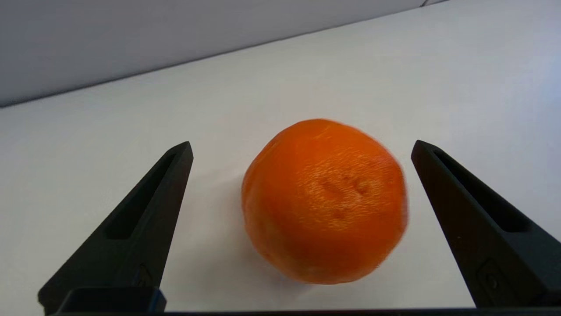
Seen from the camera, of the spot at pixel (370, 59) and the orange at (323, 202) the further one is the spot at pixel (370, 59).
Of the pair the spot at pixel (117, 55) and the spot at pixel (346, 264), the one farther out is the spot at pixel (117, 55).
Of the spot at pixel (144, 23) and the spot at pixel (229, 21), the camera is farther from the spot at pixel (229, 21).
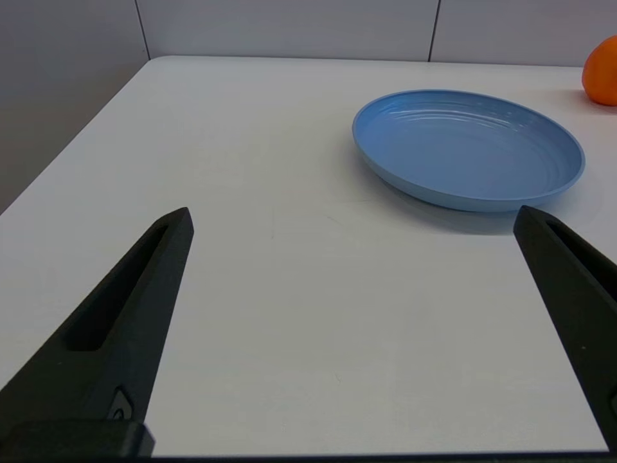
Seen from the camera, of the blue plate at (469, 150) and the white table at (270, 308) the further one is the blue plate.
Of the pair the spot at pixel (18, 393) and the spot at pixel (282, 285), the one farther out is the spot at pixel (282, 285).
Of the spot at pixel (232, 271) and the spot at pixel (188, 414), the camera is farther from the spot at pixel (232, 271).
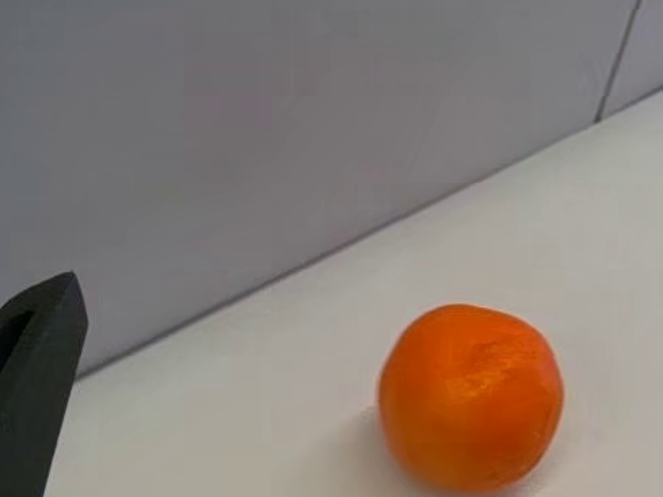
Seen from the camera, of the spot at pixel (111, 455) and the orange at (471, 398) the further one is the spot at pixel (111, 455).
